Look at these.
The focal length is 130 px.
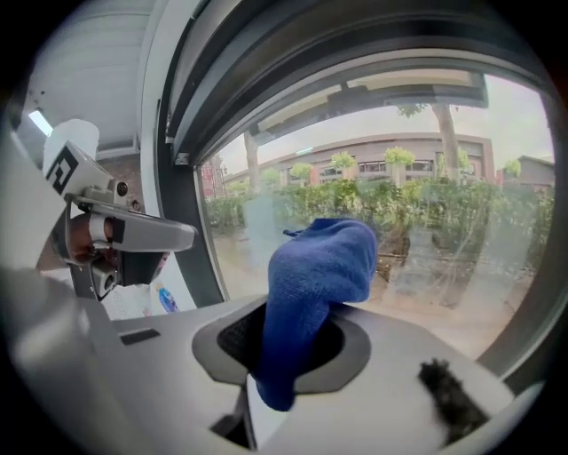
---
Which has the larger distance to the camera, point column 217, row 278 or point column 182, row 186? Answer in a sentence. Point column 217, row 278 lies farther out.
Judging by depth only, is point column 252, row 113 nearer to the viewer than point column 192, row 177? yes
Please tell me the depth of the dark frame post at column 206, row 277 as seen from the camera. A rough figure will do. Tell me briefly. Depth: 0.47m.
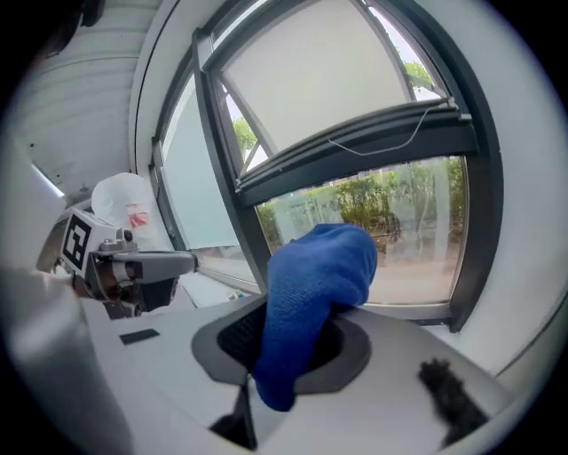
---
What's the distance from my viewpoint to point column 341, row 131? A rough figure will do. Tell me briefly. 0.29m, roughly.
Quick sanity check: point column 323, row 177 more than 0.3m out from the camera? yes
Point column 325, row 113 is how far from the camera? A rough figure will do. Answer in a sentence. I'd estimate 0.48m.
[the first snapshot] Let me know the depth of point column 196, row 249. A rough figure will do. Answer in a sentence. It's 0.43m away.
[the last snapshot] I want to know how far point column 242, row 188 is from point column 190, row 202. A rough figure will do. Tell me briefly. About 1.02m, straight-line.
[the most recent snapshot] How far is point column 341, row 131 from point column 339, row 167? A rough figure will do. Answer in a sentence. I get 0.10m.
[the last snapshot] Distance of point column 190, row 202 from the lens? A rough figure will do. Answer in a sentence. Its depth is about 1.19m.
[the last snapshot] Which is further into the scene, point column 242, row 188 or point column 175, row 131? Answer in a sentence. Point column 175, row 131 is the farther one.
